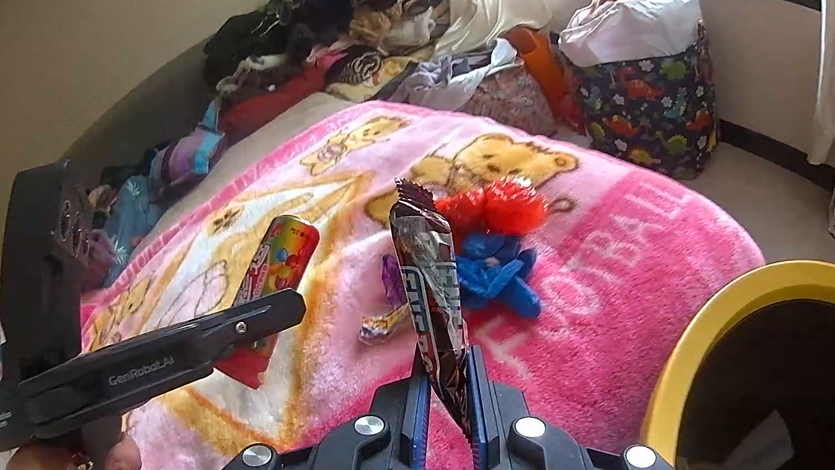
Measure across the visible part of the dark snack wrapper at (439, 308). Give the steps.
Actual size ≈ 1.5 cm
Edges: (411, 314), (460, 304)
Apparent size = √((460 - 411)² + (314 - 304)²) = 50 px
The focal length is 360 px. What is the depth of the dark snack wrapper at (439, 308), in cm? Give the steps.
Depth = focal length · actual size / apparent size = 360 · 1.5 / 50 = 10.8 cm
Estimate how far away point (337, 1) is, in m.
1.31
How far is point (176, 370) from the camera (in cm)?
9.4
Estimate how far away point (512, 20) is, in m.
1.36
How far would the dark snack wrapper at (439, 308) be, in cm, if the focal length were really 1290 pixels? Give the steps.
Depth = focal length · actual size / apparent size = 1290 · 1.5 / 50 = 38.7 cm
